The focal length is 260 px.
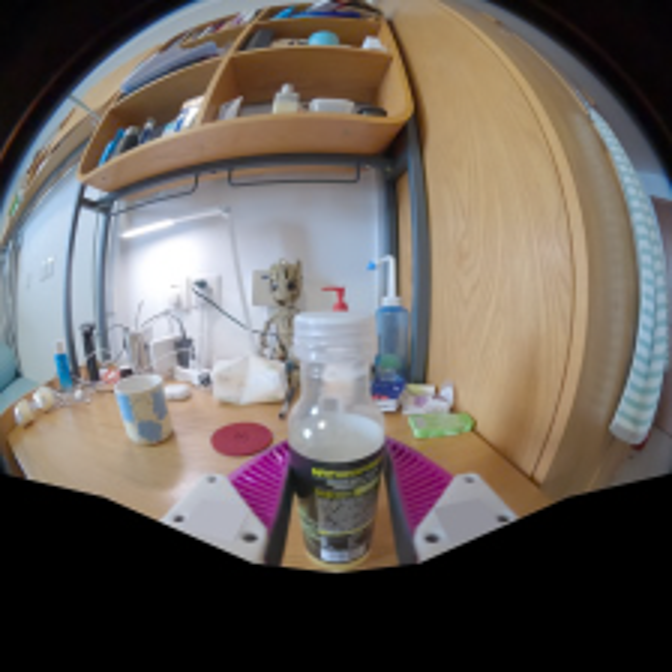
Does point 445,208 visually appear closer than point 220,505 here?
No

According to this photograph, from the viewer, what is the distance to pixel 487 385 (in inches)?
11.94

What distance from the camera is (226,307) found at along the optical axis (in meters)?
0.626

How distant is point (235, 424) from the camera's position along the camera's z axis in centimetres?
35.7

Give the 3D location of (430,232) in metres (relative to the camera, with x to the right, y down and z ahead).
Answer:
(0.173, -0.190, 0.441)

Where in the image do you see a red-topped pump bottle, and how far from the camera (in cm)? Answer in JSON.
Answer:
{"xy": [340, 301], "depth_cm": 43.3}

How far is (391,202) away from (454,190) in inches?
10.42

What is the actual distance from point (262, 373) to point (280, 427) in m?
0.113

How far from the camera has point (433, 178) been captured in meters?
0.398

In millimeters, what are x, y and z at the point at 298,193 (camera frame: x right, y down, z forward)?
(-101, -362, 599)

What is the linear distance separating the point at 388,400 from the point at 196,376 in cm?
38.7

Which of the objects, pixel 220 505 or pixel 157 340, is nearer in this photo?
pixel 220 505

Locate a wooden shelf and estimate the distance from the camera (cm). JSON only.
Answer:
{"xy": [256, 136], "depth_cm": 38.2}

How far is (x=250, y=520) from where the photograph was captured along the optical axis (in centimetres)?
6.7

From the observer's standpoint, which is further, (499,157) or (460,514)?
(499,157)

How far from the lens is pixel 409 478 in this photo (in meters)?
0.098

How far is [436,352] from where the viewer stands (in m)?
0.451

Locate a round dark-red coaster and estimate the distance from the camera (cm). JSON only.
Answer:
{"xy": [244, 439], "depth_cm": 31.7}

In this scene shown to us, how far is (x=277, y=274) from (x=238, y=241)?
8.72 inches

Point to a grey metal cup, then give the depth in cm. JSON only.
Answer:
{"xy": [145, 409], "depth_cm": 25.8}

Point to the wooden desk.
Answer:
[91, 451]

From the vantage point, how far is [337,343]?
9.7cm

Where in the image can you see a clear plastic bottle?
(337,451)
